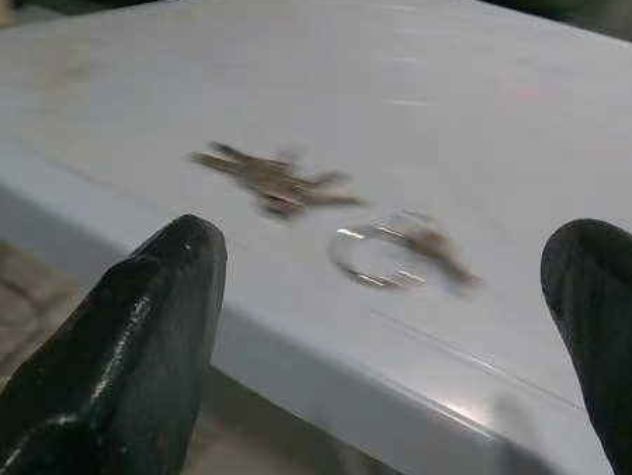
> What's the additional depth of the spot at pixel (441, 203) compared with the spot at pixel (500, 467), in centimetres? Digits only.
12.3
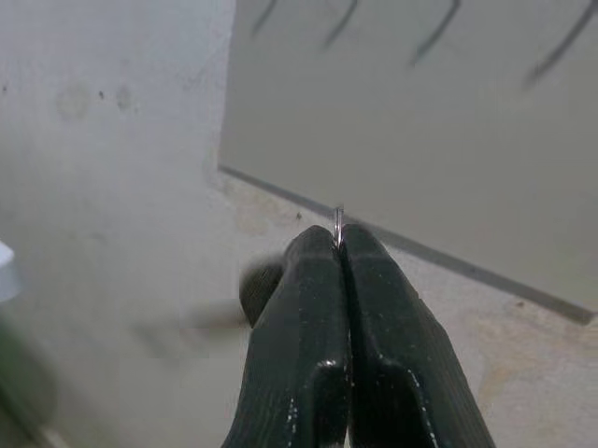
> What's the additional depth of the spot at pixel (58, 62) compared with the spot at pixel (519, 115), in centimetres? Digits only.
23.6
